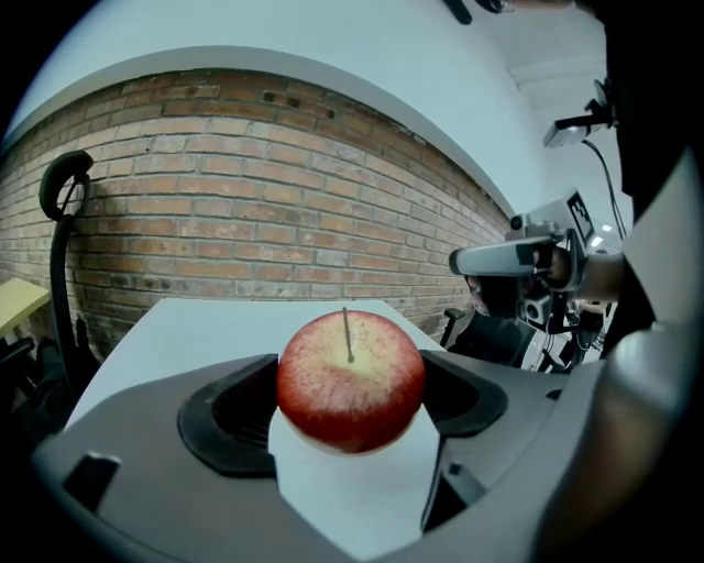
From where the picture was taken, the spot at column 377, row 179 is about 507 millimeters away.
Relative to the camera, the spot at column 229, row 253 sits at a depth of 394 millimeters.
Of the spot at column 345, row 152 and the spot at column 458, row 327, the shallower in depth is the spot at column 345, row 152.
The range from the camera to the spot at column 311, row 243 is 492 millimeters.
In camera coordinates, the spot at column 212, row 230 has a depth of 355 millimeters.
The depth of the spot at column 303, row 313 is 472 millimeters.
